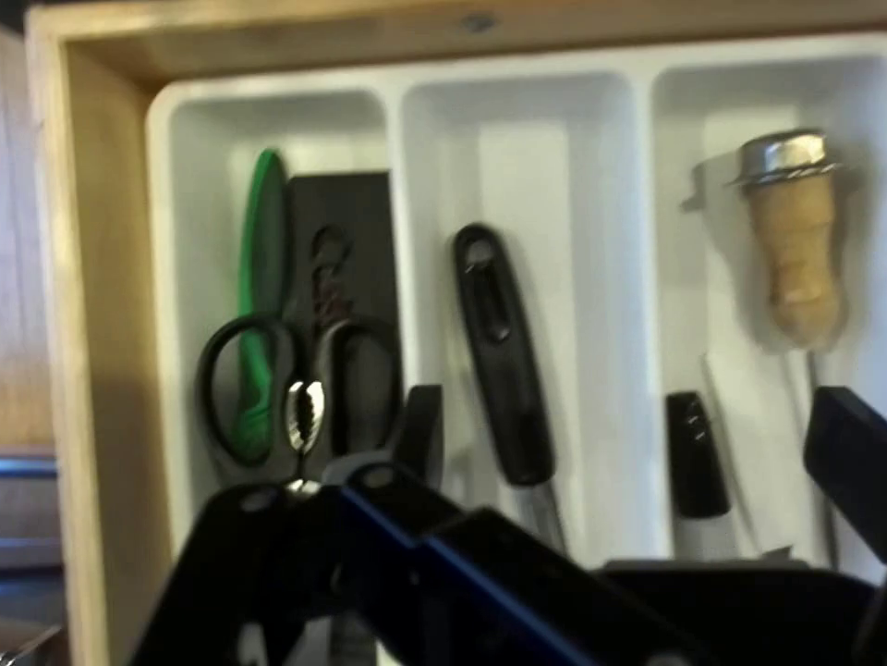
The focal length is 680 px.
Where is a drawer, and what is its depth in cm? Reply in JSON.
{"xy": [113, 49], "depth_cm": 23.2}
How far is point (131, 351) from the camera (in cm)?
24.2
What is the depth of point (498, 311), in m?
0.270
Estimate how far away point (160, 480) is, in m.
0.253
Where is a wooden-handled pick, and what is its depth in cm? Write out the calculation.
Position in the image: (786, 177)
Opposite edges: (787, 132), (794, 342)
Span in pixels = √((794 - 787)² + (342 - 132)²) = 210 px
True span ≈ 7.8 cm
Depth = focal length · true span / span in pixels = 680 · 7.8 / 210 = 25.3 cm
